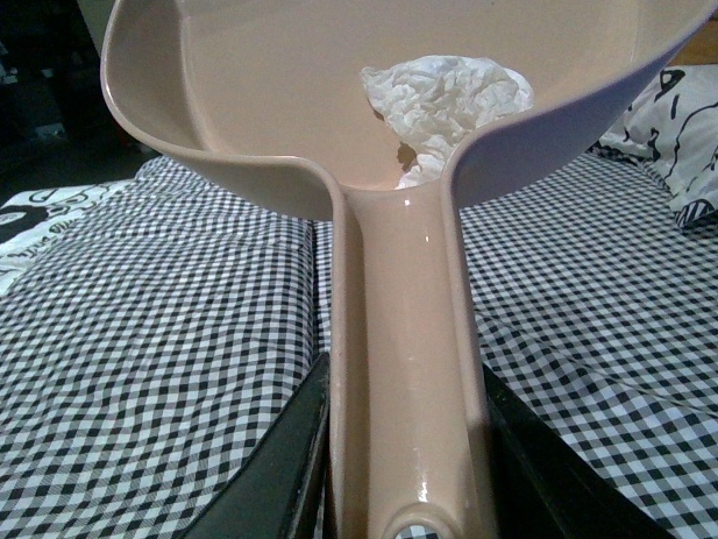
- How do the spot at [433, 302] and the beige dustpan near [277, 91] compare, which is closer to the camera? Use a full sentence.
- Comparing how far the spot at [433, 302] and the beige dustpan near [277, 91] are from the camera, the nearer is the spot at [433, 302].
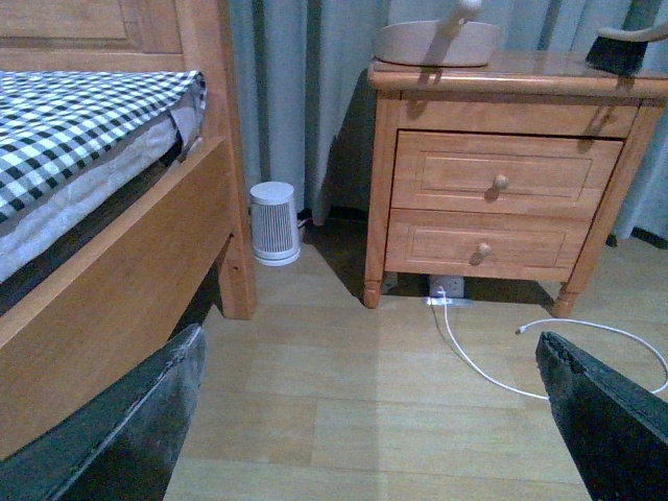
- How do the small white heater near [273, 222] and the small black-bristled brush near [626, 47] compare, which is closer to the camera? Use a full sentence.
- Comparing how far the small white heater near [273, 222] and the small black-bristled brush near [626, 47] are from the camera, the nearer is the small black-bristled brush.
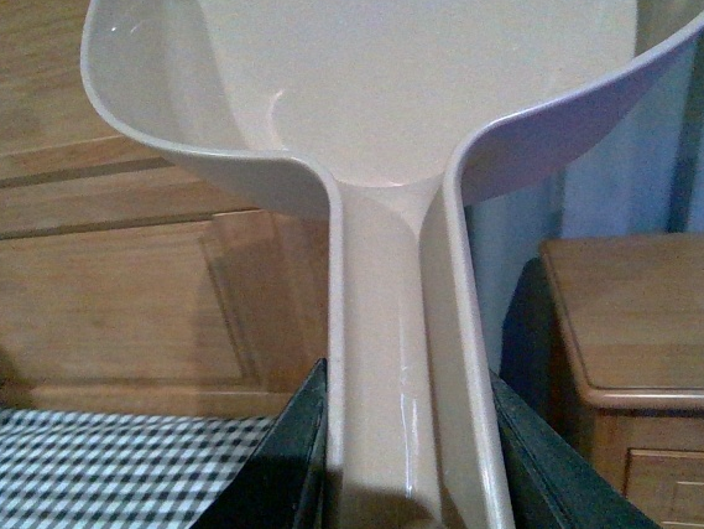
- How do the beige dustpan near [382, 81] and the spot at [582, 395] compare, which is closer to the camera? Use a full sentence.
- Comparing how far the beige dustpan near [382, 81] and the spot at [582, 395] are from the camera, the nearer is the beige dustpan near [382, 81].
